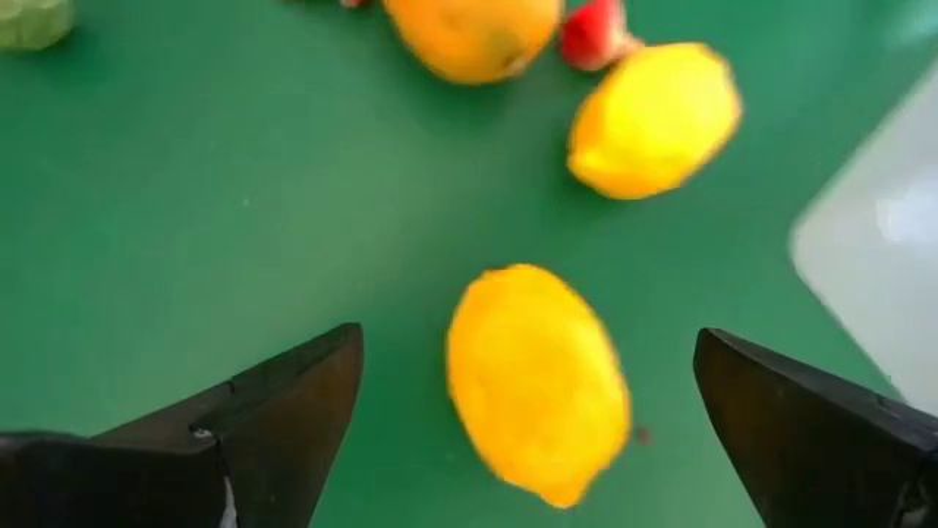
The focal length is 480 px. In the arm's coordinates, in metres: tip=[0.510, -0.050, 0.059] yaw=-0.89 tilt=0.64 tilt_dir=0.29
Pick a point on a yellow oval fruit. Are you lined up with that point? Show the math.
Yellow oval fruit: pixel (538, 393)
Spot straight below the gripper: (487, 356)
Offset right in the image ≈ 0.012 m
Offset up in the image ≈ -0.010 m
Image right, in the arm's axes = (cos(yaw), sin(yaw)) = (cos(-0.89), sin(-0.89)) = (0.629, -0.777)
Image up, in the arm's axes = (-sin(yaw), cos(yaw)) = (0.777, 0.629)
Move = offset right × image right + offset up × image up = 0.012 × (0.629, -0.777) + (-0.010) × (0.777, 0.629) = (0.000, -0.016) m
New position = tip + move = (0.510, -0.050) + (0.000, -0.016) = (0.510, -0.066) m
Distance to move = √(0.000² + (-0.016)²) = 0.016 m
Lined up (within 0.02 m)? 0.016 < 0.02, so yes
